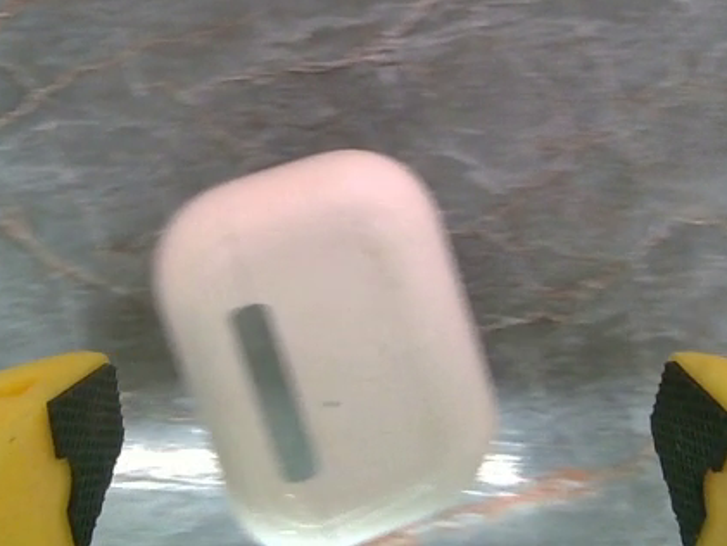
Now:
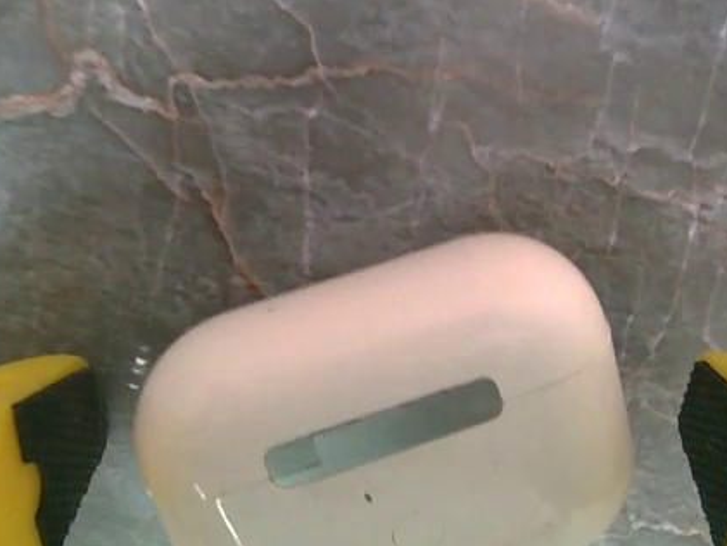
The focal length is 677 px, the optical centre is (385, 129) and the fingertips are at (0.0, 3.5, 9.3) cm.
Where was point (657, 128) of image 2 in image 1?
[310, 12]
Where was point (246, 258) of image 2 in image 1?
[55, 255]
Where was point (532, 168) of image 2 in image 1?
[232, 87]
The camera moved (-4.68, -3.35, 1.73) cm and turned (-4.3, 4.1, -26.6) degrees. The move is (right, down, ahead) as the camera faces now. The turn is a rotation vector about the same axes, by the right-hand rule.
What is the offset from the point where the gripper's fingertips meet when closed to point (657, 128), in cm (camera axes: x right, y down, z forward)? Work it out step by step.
Same point in image 1: (310, 12)
Lens distortion: small
Without the rotation = (310, 12) rotated by (4.3, -4.1, 26.6) degrees = (334, -74)
Parallax in x = 334 - 657 = -323 px
Pixels from centre = 334 - 385 = -51 px
Depth = (focal length · move right - pixels from centre · move ahead) / parallax = (677 · (-4.68) - (-51) · 1.73) / (-323) = (-3168.36 - (-88.23)) / (-323) = -3080.13 / (-323) = 9.5 cm
Right of the camera = (x - centre x) · depth / focal length = (657 - 385) · 9.5 / 677 = 3.8 cm
Down from the camera = (y - centre y) · depth / focal length = (128 - 129) · 9.5 / 677 = 0.0 cm
From the fingertips = (right, down, depth) - fingertips = (3.8, 0.0, 9.5) - (0.0, 3.5, 9.3) = (3.8, -3.5, 0.2) cm
Between the fingers? no
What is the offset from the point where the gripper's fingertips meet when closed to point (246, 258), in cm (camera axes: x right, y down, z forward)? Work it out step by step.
Same point in image 1: (55, 255)
Lens distortion: small
Without the rotation = (55, 255) rotated by (4.3, -4.1, 26.6) degrees = (-16, 31)
Parallax in x = -16 - 246 = -262 px
Pixels from centre = -16 - 385 = -401 px
Depth = (focal length · move right - pixels from centre · move ahead) / parallax = (677 · (-4.68) - (-401) · 1.73) / (-262) = (-3168.36 - (-693.73)) / (-262) = -2474.63 / (-262) = 9.4 cm
Right of the camera = (x - centre x) · depth / focal length = (246 - 385) · 9.4 / 677 = -1.9 cm
Down from the camera = (y - centre y) · depth / focal length = (258 - 129) · 9.4 / 677 = 1.8 cm
From the fingertips = (right, down, depth) - fingertips = (-1.9, 1.8, 9.4) - (0.0, 3.5, 9.3) = (-1.9, -1.7, 0.1) cm
Between the fingers? maybe
